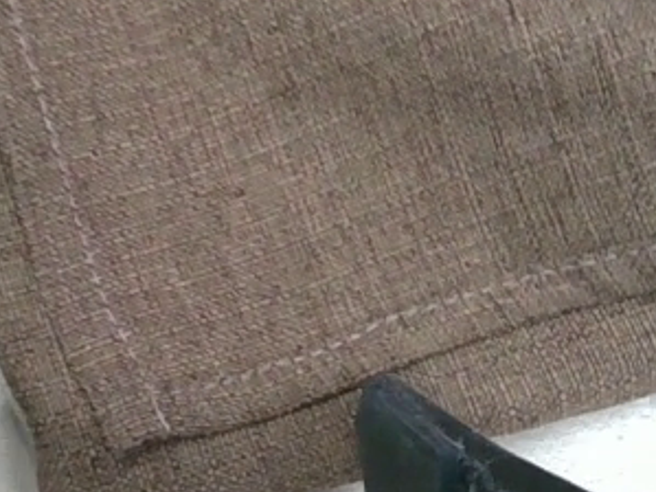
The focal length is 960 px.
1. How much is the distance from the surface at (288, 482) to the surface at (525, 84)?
Looks like 78 mm.
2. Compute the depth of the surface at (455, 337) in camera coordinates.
The camera is 166 mm from the surface at (455, 337).
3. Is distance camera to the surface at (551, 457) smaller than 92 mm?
no
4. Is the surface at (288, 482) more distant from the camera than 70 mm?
yes
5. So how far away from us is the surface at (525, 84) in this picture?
Roughly 170 mm.
